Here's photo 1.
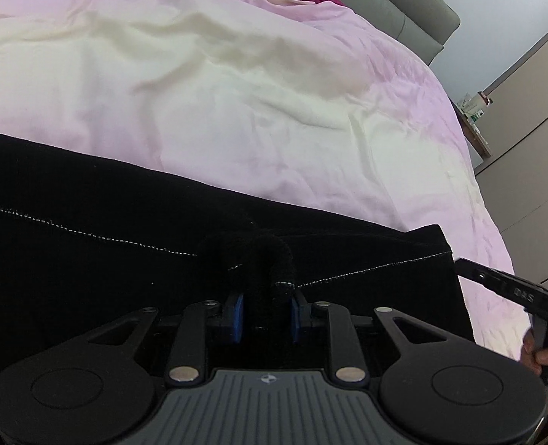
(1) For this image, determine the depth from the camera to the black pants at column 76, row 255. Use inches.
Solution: ~4.5in
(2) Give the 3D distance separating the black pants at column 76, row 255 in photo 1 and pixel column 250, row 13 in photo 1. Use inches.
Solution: ~13.1in
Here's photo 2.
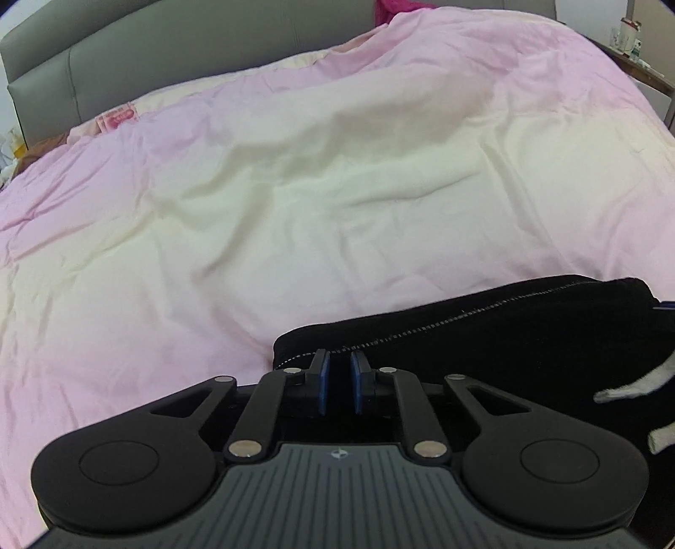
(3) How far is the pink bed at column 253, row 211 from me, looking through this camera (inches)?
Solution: ~10.4in
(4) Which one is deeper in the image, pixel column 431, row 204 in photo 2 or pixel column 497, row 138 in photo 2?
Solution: pixel column 497, row 138 in photo 2
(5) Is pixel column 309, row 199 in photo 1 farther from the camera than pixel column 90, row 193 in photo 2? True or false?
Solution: false
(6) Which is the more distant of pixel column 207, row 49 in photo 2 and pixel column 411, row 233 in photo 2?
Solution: pixel column 207, row 49 in photo 2
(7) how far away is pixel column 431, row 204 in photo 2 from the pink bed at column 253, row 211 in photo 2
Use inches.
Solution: ~6.2in
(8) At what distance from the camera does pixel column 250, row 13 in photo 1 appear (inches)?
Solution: ~11.2in
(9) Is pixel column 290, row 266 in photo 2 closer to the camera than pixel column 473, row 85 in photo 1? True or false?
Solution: true
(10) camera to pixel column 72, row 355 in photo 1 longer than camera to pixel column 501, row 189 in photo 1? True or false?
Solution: false
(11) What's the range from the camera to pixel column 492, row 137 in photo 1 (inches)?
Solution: ~56.9in
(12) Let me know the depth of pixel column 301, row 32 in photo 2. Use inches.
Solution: ~23.2in
